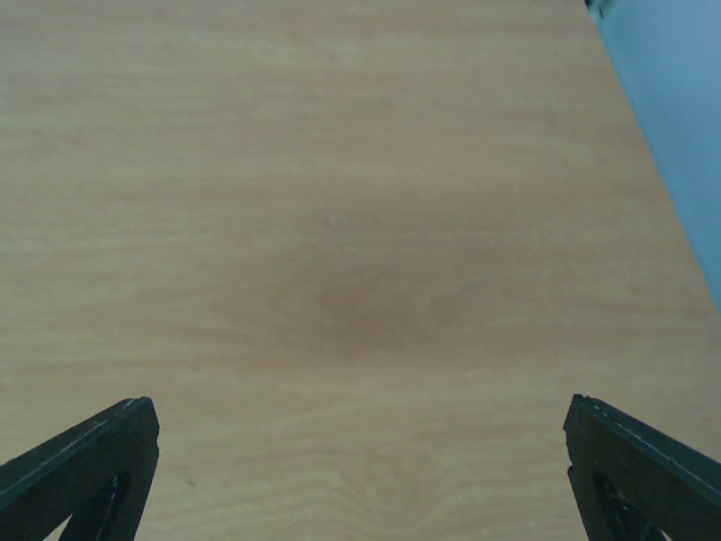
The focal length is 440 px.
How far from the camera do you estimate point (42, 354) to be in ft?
0.88

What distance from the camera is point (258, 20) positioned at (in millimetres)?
405

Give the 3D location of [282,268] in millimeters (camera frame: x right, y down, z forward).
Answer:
(-51, 1, 305)

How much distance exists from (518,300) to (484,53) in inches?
9.73

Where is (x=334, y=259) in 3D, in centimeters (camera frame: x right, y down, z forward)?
(-1.6, -0.5, 31.1)

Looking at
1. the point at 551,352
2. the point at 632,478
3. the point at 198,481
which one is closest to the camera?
the point at 632,478

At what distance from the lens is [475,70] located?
1.321 ft

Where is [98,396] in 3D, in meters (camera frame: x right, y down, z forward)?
(-0.154, 0.076, 0.261)

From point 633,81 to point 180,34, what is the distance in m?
0.43

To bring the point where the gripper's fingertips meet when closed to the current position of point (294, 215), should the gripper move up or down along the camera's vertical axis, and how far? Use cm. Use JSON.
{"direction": "up", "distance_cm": 7.1}

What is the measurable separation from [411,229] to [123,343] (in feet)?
0.68

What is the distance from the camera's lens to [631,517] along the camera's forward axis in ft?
0.26

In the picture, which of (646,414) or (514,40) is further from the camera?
(514,40)

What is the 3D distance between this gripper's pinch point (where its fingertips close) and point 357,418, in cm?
18.3

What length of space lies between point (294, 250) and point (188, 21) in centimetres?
25.1

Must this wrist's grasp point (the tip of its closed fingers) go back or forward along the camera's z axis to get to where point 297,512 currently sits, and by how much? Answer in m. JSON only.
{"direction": "forward", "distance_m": 0.150}

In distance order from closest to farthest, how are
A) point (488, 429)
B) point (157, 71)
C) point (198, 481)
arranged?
point (198, 481)
point (488, 429)
point (157, 71)

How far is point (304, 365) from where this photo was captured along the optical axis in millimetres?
279

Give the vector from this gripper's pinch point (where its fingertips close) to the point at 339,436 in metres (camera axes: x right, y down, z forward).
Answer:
(-0.011, 0.067, 0.168)

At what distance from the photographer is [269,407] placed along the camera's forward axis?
0.27 metres

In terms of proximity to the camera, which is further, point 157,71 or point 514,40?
point 514,40

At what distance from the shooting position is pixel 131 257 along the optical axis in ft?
0.98

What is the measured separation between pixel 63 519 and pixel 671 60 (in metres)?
0.52

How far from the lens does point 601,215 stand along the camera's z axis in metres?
0.35

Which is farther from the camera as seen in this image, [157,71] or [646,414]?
[157,71]

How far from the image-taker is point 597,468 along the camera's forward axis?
3.17 inches

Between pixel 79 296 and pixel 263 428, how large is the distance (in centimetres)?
14.8
